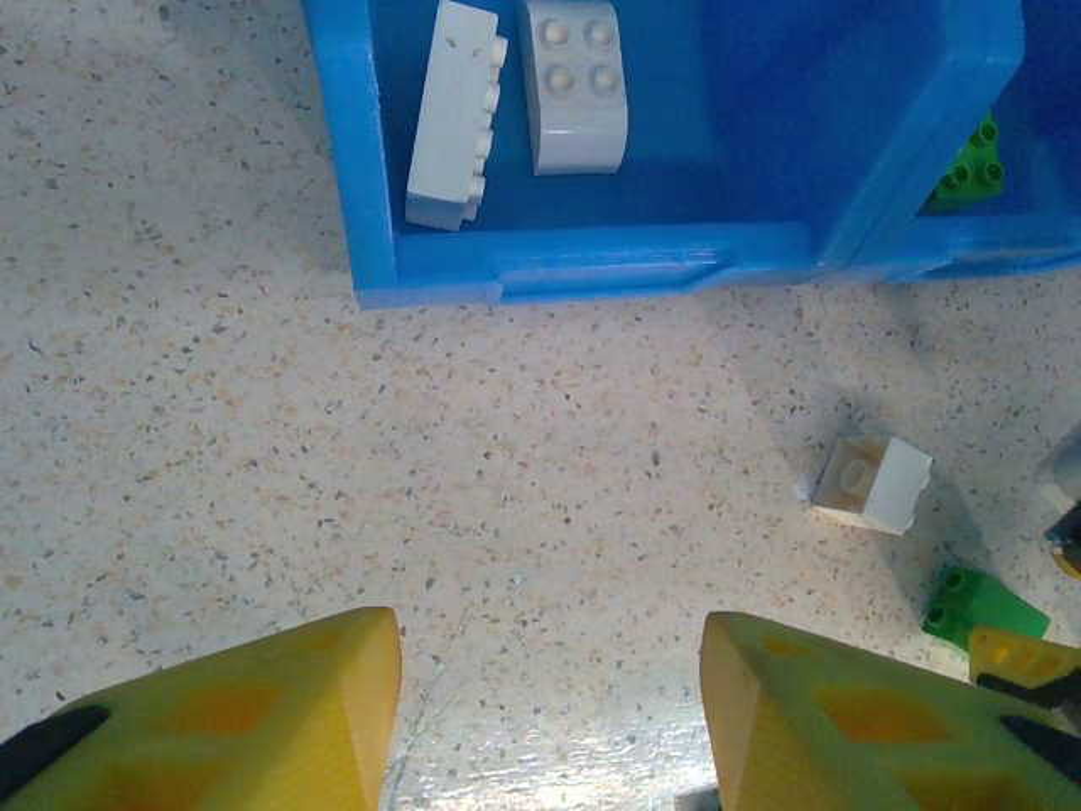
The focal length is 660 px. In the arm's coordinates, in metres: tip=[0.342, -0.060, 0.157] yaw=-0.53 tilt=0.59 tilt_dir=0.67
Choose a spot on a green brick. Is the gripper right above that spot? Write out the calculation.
Green brick: at (970, 598)
Spot straight below the gripper: (455, 531)
Gap right in the image ~ 0.203 m
Gap up in the image ~ -0.030 m
Image right, in the arm's axes = (cos(yaw), sin(yaw)) = (cos(-0.53), sin(-0.53)) = (0.863, -0.506)
Image up, in the arm's axes = (-sin(yaw), cos(yaw)) = (0.506, 0.863)
Move = gap right * image right + gap up * image up = 0.203 * (0.863, -0.506) + (-0.030) * (0.506, 0.863) = (0.160, -0.129) m
Goal = tip + move = (0.342, -0.060) + (0.160, -0.129) = (0.502, -0.189) m
Distance to move = sqrt(0.160**2 + (-0.129)**2) = 0.206 m
Lined up (within 0.02 m)? 0.206 >= 0.02, so no
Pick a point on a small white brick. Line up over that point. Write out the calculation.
Small white brick: at (571, 58)
Spot straight below the gripper: (455, 531)
Gap right in the image ~ 0.035 m
Gap up in the image ~ 0.164 m
Image right, in the arm's axes = (cos(yaw), sin(yaw)) = (cos(-0.53), sin(-0.53)) = (0.863, -0.506)
Image up, in the arm's axes = (-sin(yaw), cos(yaw)) = (0.506, 0.863)
Move = gap right * image right + gap up * image up = 0.035 * (0.863, -0.506) + 0.164 * (0.506, 0.863) = (0.113, 0.124) m
Goal = tip + move = (0.342, -0.060) + (0.113, 0.124) = (0.455, 0.064) m
Distance to move = sqrt(0.113**2 + 0.124**2) = 0.168 m
Already lined up (within 0.02 m)? 0.168 >= 0.02, so no
